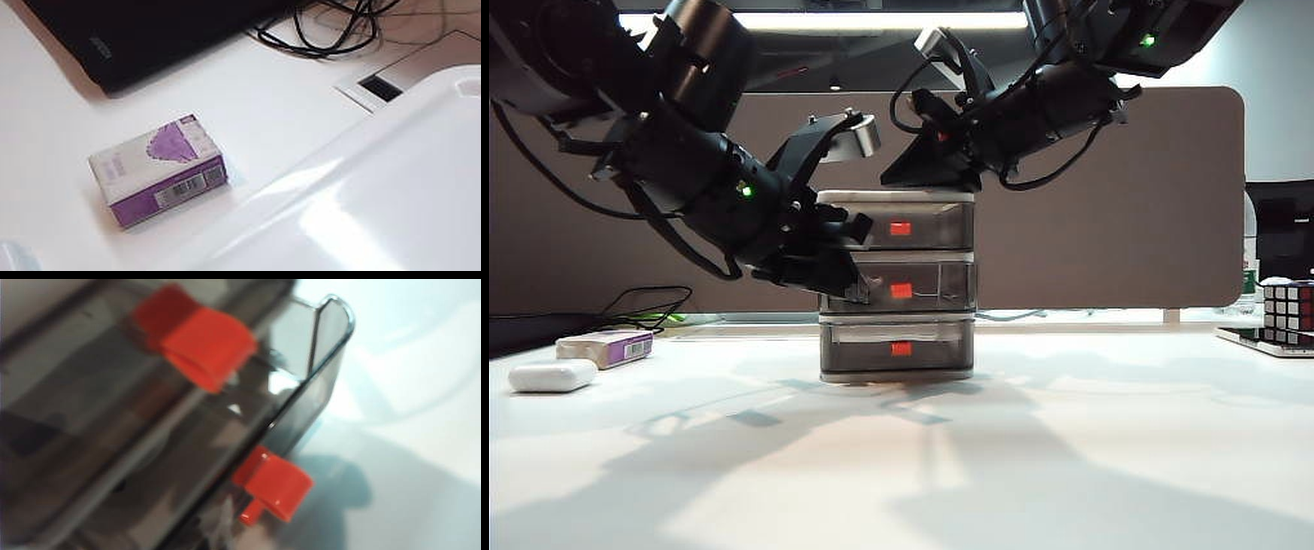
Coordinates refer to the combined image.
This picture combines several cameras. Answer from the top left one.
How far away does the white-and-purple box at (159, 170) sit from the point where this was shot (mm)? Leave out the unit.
398
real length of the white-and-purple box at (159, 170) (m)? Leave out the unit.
0.08
